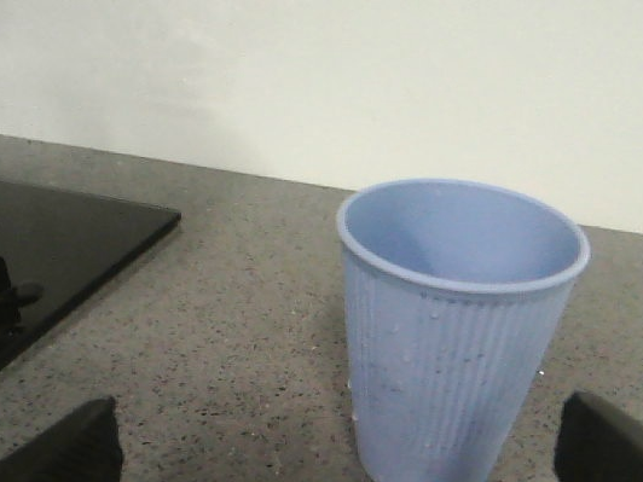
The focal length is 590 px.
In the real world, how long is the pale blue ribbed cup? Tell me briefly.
About 11.9 centimeters.
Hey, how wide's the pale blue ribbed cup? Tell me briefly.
Around 6.9 centimeters, I'd say.
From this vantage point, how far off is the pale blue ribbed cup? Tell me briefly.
About 23.7 centimeters.
